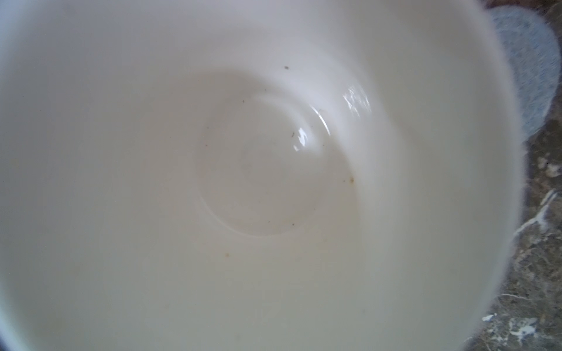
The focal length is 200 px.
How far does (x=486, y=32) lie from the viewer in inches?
5.62

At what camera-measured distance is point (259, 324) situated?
64mm

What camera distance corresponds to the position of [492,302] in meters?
0.199

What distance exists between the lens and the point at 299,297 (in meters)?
0.138

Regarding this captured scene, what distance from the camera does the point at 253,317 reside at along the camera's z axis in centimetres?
13.3

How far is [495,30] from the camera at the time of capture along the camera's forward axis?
146 millimetres

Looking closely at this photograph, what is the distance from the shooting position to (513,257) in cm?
19.0

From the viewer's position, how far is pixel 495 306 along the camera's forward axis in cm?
20.0
